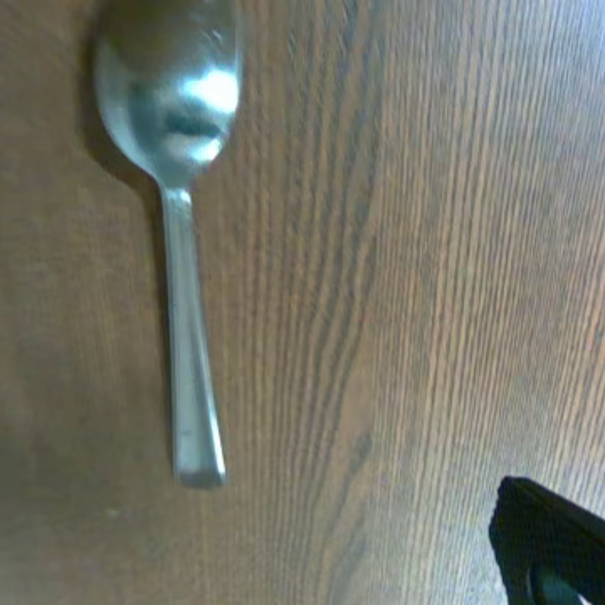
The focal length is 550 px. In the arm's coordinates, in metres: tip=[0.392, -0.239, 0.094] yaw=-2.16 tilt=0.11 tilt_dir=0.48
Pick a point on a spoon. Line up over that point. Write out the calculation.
Spoon: at (170, 41)
Where the gripper would land: (261, 295)
Offset right in the image ≈ -0.028 m
Offset up in the image ≈ 0.080 m
Image right, in the arm's axes = (cos(yaw), sin(yaw)) = (cos(-2.16), sin(-2.16)) = (-0.556, -0.831)
Image up, in the arm's axes = (-sin(yaw), cos(yaw)) = (0.831, -0.556)
Move = offset right × image right + offset up × image up = -0.028 × (-0.556, -0.831) + 0.080 × (0.831, -0.556) = (0.082, -0.021) m
New position = tip + move = (0.392, -0.239) + (0.082, -0.021) = (0.474, -0.260) m
Distance to move = √(0.082² + (-0.021)²) = 0.085 m
Already lined up (within 0.02 m)? 0.085 ≥ 0.02, so no
